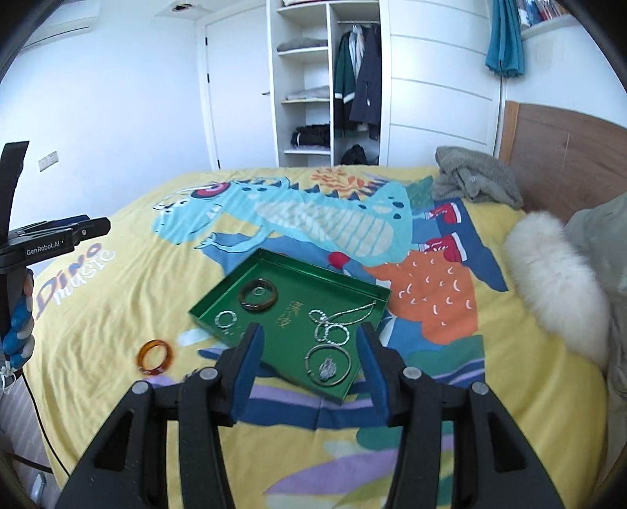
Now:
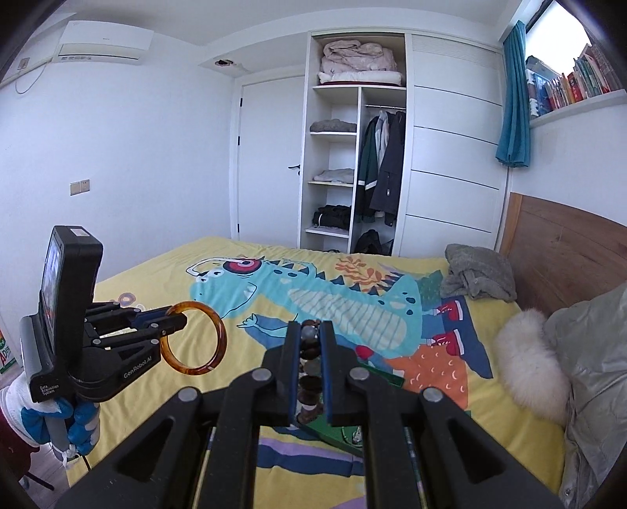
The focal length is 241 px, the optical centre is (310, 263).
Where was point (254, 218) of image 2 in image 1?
[233, 151]
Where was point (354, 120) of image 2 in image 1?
[324, 36]
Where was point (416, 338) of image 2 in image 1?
[405, 243]
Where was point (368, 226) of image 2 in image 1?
[352, 141]
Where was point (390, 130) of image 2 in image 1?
[365, 41]
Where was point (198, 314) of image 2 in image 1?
[156, 245]
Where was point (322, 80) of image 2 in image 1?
[287, 3]
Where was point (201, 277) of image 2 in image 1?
[166, 209]
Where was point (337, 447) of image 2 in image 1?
[298, 386]
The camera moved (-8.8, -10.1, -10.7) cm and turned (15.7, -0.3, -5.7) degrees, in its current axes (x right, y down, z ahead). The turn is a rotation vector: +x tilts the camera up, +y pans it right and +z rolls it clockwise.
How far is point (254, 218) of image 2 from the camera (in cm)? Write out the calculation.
In image 1: (233, 151)
Lens distortion: too large to triangulate
Estimated depth ≈ 263.7 cm
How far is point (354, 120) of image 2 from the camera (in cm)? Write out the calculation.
In image 1: (324, 36)
Lens distortion: too large to triangulate
Estimated depth ≈ 182.5 cm
